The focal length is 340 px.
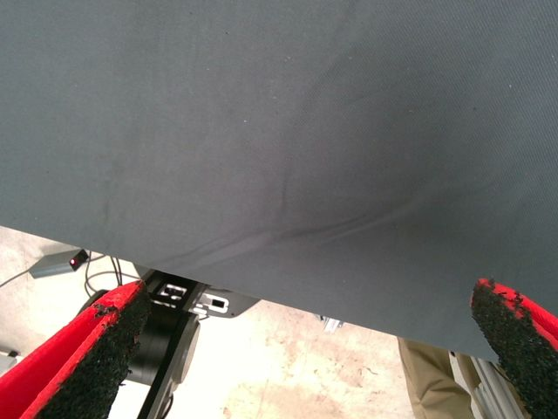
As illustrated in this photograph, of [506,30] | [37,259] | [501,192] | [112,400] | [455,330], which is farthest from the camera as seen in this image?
[37,259]

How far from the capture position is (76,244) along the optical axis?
257 millimetres

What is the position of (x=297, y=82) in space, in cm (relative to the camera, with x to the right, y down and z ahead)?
(0.8, -7.0, 19.1)

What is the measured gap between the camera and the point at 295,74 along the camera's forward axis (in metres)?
0.189

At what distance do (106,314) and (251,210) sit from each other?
0.511 feet

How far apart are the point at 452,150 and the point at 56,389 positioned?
210mm

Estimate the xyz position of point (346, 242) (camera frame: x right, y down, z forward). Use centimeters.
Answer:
(4.4, 2.6, 23.6)

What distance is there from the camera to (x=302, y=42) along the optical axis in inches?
7.13

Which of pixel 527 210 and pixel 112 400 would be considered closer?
pixel 112 400

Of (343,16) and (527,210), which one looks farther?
(527,210)

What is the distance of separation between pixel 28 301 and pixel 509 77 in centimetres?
186.6

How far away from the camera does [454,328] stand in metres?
0.263

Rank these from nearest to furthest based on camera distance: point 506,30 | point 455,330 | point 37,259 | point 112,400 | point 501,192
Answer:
point 112,400
point 506,30
point 501,192
point 455,330
point 37,259

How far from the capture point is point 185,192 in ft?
0.749

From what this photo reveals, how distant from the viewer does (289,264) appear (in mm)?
249

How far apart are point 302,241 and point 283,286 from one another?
1.74 inches

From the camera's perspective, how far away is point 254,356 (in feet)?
4.946

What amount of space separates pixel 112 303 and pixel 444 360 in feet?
3.967

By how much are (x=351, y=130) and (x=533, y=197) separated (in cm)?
12.4

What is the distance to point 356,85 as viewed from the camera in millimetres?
189

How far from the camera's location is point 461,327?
0.860 feet

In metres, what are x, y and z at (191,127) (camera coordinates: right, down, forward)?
(-0.057, -0.048, 0.207)
